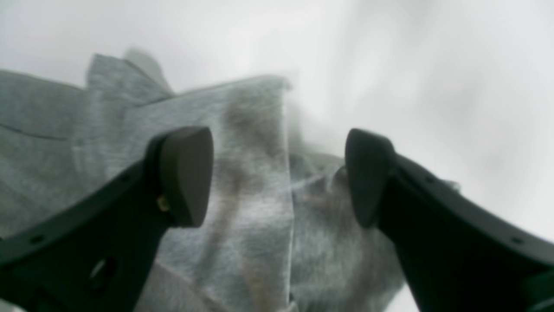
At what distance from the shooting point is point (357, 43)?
0.527ft

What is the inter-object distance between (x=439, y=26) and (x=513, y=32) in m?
0.04

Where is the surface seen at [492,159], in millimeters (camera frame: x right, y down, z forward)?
(136, 2, 149)

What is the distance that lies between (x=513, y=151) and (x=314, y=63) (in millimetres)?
138

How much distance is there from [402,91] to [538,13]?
0.09 metres

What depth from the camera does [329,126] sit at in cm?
16.6

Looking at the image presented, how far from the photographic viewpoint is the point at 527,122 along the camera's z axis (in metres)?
0.14

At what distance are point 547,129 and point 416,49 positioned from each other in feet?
0.30

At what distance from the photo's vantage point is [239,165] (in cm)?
14.9

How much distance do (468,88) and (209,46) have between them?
181 mm

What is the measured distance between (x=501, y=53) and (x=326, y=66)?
0.349 ft

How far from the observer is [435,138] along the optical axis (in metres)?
0.15

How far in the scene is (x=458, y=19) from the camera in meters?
0.15

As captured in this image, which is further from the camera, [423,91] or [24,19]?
[24,19]

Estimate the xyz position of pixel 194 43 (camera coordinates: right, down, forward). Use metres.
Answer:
(-0.065, -0.087, 0.183)

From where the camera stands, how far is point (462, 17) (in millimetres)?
148

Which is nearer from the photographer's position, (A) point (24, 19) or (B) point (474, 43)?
(B) point (474, 43)

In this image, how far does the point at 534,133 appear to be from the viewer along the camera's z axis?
5.65 inches

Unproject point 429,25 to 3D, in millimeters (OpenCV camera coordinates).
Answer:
(98, -84, 152)

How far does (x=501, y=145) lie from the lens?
0.15 m
